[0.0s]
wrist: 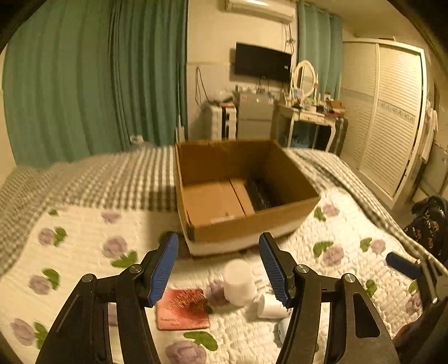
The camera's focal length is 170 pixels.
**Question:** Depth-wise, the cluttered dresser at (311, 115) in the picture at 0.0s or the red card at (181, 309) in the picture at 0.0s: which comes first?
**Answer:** Looks like the red card.

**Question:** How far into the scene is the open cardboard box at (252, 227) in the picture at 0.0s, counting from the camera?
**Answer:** I'd estimate 23.1 centimeters.

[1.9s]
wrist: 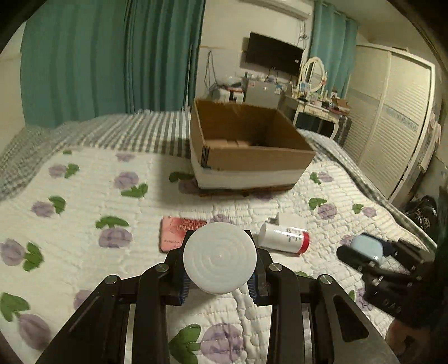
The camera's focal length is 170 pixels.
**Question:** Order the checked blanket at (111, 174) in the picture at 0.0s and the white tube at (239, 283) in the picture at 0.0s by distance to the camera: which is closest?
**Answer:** The white tube is closer.

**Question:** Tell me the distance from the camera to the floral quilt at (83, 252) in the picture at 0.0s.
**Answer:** Close to 22.4 centimeters.

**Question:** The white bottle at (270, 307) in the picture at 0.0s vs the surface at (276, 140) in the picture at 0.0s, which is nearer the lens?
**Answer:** Closer: the white bottle at (270, 307) in the picture at 0.0s

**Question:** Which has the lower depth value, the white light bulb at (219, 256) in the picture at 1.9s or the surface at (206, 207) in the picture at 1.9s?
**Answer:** The nearer one is the white light bulb at (219, 256) in the picture at 1.9s.

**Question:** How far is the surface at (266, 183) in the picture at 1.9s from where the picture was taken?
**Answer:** Close to 31.7 centimeters.

